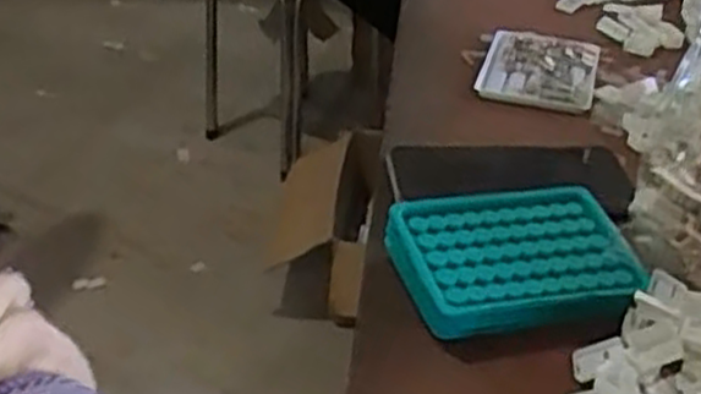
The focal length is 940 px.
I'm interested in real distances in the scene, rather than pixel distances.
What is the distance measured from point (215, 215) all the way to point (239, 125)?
12.73 inches

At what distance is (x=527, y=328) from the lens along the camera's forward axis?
52.4 centimetres

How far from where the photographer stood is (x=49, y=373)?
374mm

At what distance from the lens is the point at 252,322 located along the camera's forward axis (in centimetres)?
175.1

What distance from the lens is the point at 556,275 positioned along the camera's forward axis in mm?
537

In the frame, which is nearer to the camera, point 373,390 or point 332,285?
point 373,390

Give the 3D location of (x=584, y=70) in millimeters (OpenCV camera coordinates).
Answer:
(204, -111, 818)

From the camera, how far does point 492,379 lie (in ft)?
1.625

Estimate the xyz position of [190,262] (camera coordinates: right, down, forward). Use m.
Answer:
(-0.320, 0.130, 1.877)

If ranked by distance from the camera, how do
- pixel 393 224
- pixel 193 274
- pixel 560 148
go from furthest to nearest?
pixel 193 274, pixel 560 148, pixel 393 224

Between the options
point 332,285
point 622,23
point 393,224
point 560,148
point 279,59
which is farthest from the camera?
point 279,59

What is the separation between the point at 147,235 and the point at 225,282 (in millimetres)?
334

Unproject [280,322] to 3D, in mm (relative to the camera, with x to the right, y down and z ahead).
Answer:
(-127, 228, 1716)

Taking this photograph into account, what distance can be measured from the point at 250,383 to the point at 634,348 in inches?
50.71

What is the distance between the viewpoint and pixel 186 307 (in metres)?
1.866

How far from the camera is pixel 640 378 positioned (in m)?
0.480

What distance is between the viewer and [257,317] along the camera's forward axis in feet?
5.744

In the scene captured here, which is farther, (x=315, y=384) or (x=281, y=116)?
(x=281, y=116)

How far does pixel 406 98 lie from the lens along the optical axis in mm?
776

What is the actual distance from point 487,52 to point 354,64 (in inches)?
68.25

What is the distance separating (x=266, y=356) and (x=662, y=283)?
125.6 cm

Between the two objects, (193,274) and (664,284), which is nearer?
(664,284)

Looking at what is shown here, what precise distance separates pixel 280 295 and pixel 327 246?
0.155m
